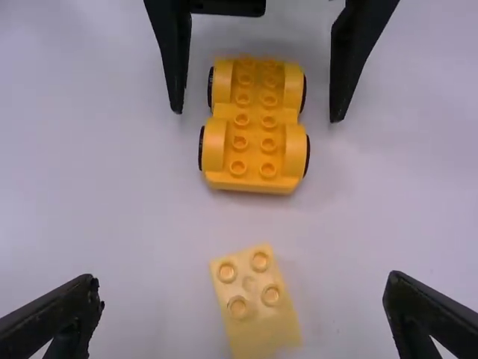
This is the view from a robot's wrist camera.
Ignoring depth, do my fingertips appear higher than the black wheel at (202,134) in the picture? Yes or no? No
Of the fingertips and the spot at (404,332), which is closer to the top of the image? The fingertips
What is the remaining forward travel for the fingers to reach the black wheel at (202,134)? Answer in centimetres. 8.5 centimetres
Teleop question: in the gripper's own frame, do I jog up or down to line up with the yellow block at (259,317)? Down
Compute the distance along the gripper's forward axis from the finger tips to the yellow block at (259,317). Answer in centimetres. 1.8 centimetres
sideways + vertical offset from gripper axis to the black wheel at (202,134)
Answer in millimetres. 22 millimetres to the left, 27 millimetres up
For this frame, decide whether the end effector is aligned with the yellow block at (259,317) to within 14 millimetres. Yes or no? No
